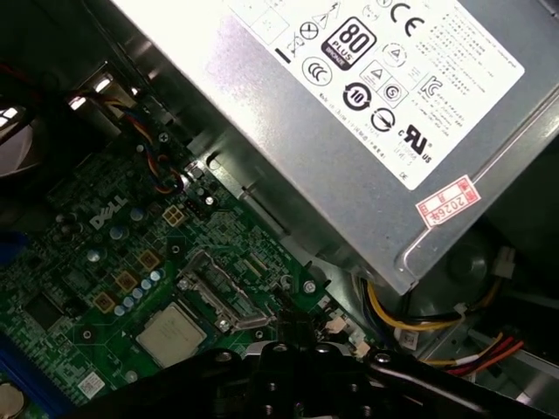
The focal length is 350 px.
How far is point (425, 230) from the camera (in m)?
0.08
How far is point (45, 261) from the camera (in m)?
0.21
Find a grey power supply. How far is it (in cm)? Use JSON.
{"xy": [263, 114], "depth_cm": 8.1}
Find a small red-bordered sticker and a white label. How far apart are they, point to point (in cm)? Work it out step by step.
Small red-bordered sticker: at (447, 201), depth ≈ 8.2 cm
White label: at (376, 78), depth ≈ 8.2 cm
Offset across the image ≈ 3.4 cm
Depth offset = 8.2 − 8.2 = 0.0 cm
Straight-line distance = √(offset across the image² + depth offset²) = √(3.4² + 0.0²) = 3.4 cm
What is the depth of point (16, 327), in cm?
21.1
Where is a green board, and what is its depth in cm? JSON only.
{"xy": [79, 263], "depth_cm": 21.5}
